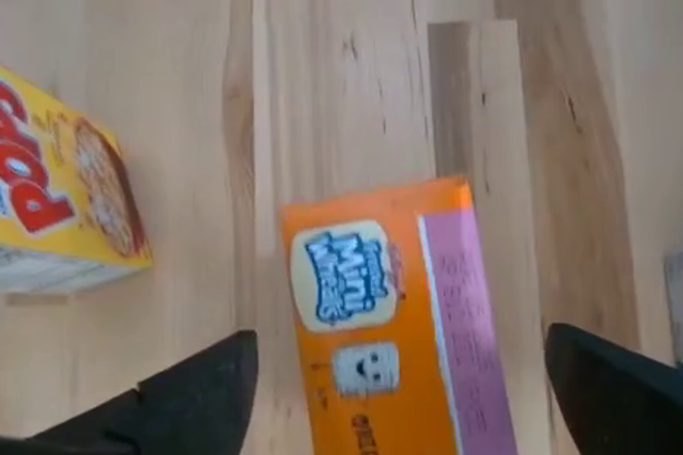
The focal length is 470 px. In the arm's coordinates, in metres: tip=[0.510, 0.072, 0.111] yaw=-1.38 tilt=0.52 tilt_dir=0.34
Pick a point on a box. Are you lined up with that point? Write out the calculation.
Box: pixel (13, 219)
Spot straight below the gripper: (407, 341)
Gap right in the picture ~ -0.122 m
Gap up in the picture ~ 0.036 m
Picture right, in the arm's axes = (cos(yaw), sin(yaw)) = (cos(-1.38), sin(-1.38)) = (0.190, -0.982)
Picture up, in the arm's axes = (-sin(yaw), cos(yaw)) = (0.982, 0.190)
Move = gap right * picture right + gap up * picture up = -0.122 * (0.190, -0.982) + 0.036 * (0.982, 0.190) = (0.012, 0.127) m
Goal = tip + move = (0.510, 0.072) + (0.012, 0.127) = (0.522, 0.199) m
Distance to move = sqrt(0.012**2 + 0.127**2) = 0.128 m
Lined up (within 0.02 m)? 0.128 >= 0.02, so no
